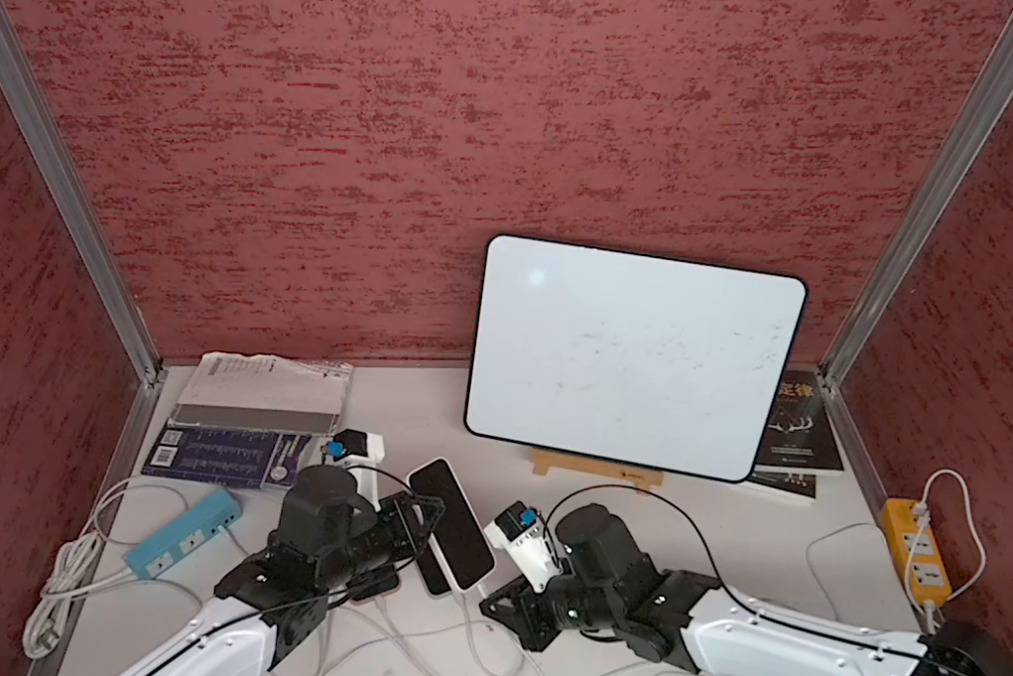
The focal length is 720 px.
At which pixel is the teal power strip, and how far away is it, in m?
(148, 559), 0.951 m
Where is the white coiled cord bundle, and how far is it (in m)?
(38, 635), 0.916 m
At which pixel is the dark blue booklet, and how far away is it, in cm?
(253, 457), 106.9 cm
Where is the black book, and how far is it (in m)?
(797, 448), 1.091 m
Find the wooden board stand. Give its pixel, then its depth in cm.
(644, 479), 103.2 cm
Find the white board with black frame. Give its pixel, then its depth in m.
(680, 366), 0.969 m
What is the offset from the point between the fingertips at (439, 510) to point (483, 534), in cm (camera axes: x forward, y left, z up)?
-3.0, -5.0, -2.3
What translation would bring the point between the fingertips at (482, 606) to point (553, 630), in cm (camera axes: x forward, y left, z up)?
-7.3, -7.3, -0.9
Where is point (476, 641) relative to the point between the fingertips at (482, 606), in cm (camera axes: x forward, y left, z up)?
8.1, 0.5, -6.6
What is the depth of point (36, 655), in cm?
93.5
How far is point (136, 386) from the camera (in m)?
1.261
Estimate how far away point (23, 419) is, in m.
0.922
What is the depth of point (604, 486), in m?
0.781
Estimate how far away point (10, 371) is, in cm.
89.1
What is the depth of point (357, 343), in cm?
124.2
